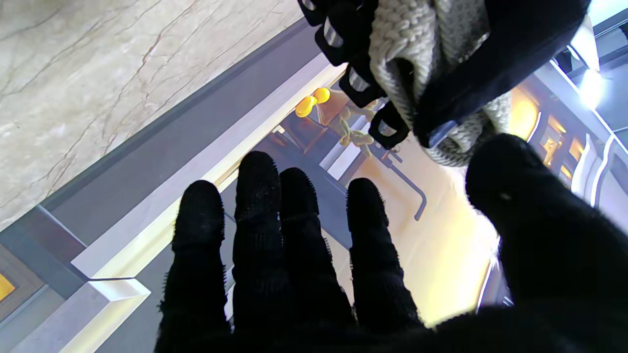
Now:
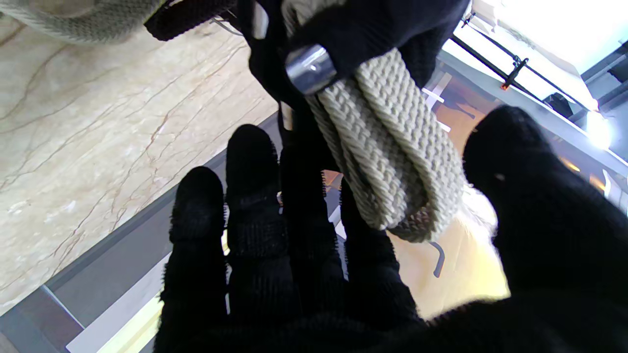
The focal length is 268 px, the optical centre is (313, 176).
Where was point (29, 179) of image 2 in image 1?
[14, 100]
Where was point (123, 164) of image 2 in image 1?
[113, 87]
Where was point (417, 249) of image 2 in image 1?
[401, 192]
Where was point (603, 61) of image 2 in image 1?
[618, 15]
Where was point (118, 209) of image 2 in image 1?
[109, 134]
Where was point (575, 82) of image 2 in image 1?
[586, 36]
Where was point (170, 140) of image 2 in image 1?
[162, 63]
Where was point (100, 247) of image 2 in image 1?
[93, 171]
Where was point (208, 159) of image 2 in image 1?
[201, 85]
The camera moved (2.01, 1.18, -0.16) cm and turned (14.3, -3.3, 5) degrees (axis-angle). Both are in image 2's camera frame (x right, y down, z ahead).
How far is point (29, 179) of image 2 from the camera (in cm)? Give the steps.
In image 1: (14, 100)
Lens distortion: too large to triangulate
Depth ~ 22.5 cm
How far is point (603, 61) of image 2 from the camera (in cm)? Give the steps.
In image 1: (618, 15)
Lens distortion: too large to triangulate
Depth ~ 343.2 cm
